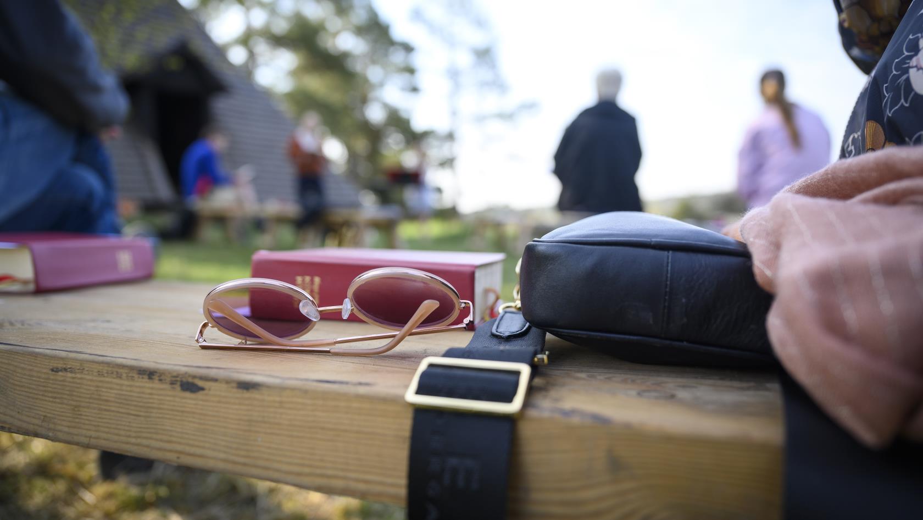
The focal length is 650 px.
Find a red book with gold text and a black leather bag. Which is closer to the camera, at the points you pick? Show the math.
Red book with gold text: at (354, 263), depth ≈ 42.1 cm
Black leather bag: at (647, 291), depth ≈ 28.5 cm
Comparison: 28.5 < 42.1
Answer: black leather bag
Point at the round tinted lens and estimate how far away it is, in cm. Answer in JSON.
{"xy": [400, 300], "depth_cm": 34.5}
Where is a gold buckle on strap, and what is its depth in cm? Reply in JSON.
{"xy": [471, 402], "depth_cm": 26.2}
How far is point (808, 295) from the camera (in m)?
0.22
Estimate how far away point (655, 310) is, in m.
0.29
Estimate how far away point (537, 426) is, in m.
0.26
